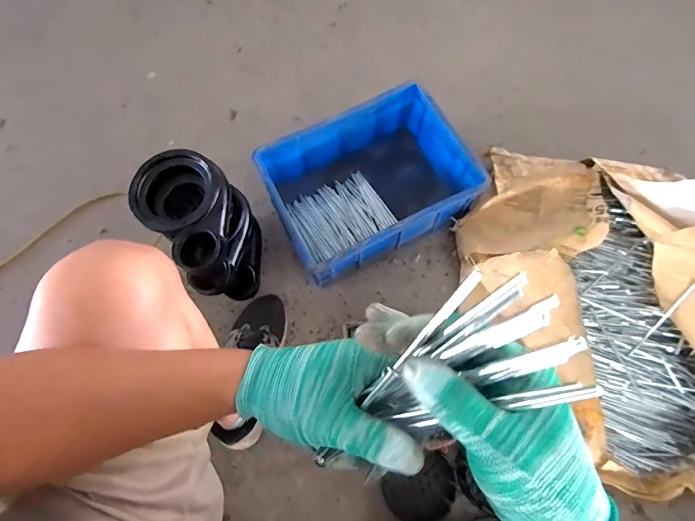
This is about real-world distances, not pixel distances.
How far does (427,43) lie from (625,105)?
0.532 metres

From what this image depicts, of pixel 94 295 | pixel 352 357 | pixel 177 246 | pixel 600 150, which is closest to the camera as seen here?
pixel 352 357

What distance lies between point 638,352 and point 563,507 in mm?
707

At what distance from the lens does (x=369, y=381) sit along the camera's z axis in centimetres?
27.4

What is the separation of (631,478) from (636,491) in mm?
21

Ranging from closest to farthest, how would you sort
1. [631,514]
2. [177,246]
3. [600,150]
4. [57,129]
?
[177,246], [631,514], [600,150], [57,129]

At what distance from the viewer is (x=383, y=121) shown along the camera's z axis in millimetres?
879

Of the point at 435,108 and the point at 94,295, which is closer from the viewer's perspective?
the point at 94,295

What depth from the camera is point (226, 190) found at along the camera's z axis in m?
0.657

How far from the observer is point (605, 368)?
76.5 centimetres

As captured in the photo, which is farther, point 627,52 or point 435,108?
point 627,52

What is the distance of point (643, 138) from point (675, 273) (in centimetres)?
43.8

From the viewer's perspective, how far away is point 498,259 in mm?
782

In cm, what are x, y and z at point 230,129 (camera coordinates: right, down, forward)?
(-29.6, -33.2, 100.6)

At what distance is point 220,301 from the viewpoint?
85.9cm

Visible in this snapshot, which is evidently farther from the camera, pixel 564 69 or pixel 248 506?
pixel 564 69

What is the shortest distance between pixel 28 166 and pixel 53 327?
3.327 ft

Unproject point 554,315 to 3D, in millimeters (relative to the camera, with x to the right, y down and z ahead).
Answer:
(375, 100, 719)

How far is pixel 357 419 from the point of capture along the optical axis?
25.6 cm

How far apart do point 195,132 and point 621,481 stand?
115.9 cm

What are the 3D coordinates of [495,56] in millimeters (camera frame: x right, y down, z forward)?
(404, -559, 1088)

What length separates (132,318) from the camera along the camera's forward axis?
337 millimetres

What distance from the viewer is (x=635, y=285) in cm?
78.3
